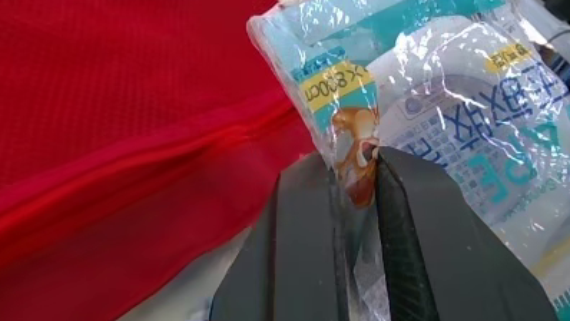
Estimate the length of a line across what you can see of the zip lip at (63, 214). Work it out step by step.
True size: about 1.5 cm
Edges: (51, 191), (73, 233)
Size in pixels = sqrt((73 - 51)^2 + (233 - 191)^2) = 47 px
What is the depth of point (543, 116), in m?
0.119
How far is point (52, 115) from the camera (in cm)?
20.7
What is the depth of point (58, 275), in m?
0.162
